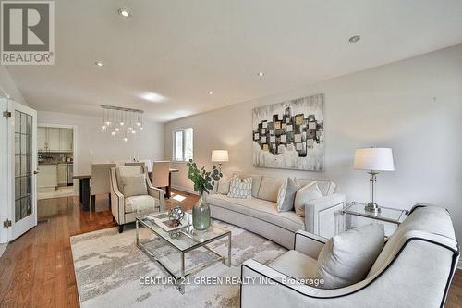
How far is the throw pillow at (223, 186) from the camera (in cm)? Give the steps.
Edges: (222, 177), (222, 194)
Physical size ~ 32.6 cm
Size in the image = 194 - 177 = 17 px
Focal length ~ 200 px
Distance = focal length * physical size / size in the image = 200 * 32.6 / 17 = 383.5 cm
